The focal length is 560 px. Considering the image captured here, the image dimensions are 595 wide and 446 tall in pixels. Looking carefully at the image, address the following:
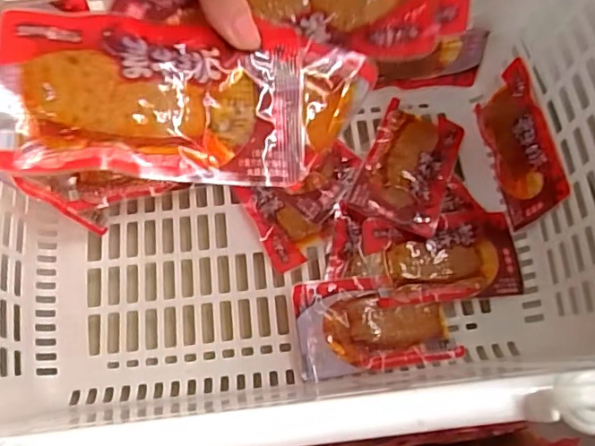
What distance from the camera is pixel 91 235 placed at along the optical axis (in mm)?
424

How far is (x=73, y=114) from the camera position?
205 mm

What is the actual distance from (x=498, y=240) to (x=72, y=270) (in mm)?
315

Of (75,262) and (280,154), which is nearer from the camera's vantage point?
(280,154)

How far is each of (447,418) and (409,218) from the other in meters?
0.246

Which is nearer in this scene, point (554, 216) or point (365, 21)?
point (365, 21)

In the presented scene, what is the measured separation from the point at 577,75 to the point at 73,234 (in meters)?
0.370

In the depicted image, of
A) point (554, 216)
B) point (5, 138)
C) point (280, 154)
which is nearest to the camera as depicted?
point (5, 138)

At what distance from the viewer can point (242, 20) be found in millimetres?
224

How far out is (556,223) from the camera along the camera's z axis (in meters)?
0.378

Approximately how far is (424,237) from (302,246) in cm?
8.8

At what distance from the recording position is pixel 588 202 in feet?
1.145

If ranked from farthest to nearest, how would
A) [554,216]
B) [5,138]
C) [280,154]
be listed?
[554,216]
[280,154]
[5,138]

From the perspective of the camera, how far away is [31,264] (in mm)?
399

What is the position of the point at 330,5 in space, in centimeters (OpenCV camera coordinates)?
(1.3, -8.8, 22.7)

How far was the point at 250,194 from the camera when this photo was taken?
428mm

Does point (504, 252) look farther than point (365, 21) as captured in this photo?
Yes

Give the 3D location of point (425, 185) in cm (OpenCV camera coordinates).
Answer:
(9.5, -2.8, 41.6)

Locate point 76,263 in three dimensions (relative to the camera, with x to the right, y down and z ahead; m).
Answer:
(-0.163, 0.030, 0.414)

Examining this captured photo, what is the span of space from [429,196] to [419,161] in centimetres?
3.0

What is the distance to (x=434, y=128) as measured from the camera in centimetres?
44.5

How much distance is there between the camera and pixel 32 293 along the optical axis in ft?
1.290

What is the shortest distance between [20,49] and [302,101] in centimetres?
10.9
